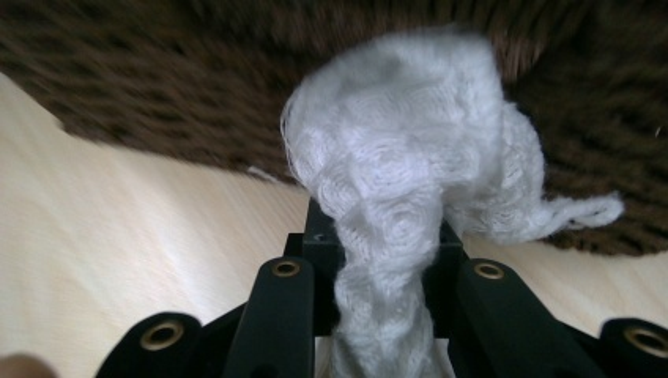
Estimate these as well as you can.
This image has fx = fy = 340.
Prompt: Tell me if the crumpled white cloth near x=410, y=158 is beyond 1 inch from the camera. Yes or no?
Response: yes

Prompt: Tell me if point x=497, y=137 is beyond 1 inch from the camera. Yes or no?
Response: yes

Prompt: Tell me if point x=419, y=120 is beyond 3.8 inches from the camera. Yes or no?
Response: no

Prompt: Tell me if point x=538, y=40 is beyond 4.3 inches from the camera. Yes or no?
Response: no

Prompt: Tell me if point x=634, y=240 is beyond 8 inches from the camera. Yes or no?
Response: no

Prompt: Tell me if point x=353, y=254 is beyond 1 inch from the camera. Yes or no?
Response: yes

